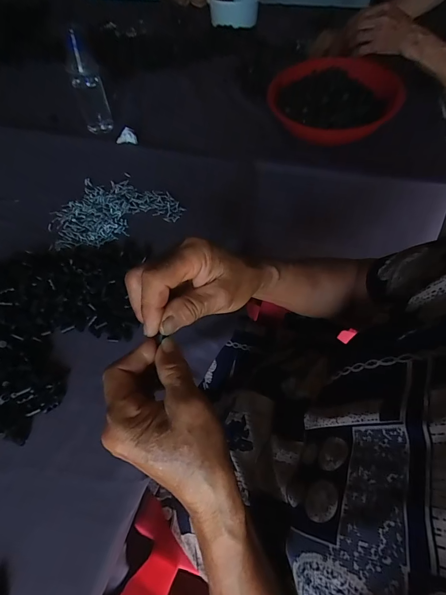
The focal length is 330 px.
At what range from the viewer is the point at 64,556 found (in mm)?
318

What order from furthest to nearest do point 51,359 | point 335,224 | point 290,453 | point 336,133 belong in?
point 335,224, point 336,133, point 51,359, point 290,453

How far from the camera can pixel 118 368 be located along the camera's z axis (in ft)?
0.719

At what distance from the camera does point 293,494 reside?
268 millimetres

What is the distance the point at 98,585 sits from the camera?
31.0 centimetres

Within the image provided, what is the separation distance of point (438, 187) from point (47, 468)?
74.1 cm

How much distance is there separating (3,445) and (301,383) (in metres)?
0.336

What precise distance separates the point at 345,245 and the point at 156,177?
41.0 cm

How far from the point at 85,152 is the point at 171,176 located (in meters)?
0.193

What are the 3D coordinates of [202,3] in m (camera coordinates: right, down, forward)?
(-0.073, -1.044, 1.163)

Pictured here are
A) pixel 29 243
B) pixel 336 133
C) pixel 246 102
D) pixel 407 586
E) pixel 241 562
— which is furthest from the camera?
pixel 246 102

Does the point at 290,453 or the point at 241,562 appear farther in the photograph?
the point at 290,453

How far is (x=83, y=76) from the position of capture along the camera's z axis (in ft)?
2.166

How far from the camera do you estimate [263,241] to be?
711 millimetres

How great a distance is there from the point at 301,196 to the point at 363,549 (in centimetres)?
56.3

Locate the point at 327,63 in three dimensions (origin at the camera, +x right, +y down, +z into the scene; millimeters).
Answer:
(216, -482, 675)

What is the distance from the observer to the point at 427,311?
0.267 meters

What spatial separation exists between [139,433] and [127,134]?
0.669 metres

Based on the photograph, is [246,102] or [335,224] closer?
[335,224]

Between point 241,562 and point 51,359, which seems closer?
point 241,562

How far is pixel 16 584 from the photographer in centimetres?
30.0

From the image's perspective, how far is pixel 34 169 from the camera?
64.7 centimetres

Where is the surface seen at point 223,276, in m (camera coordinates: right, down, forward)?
(0.001, -0.016, 0.251)
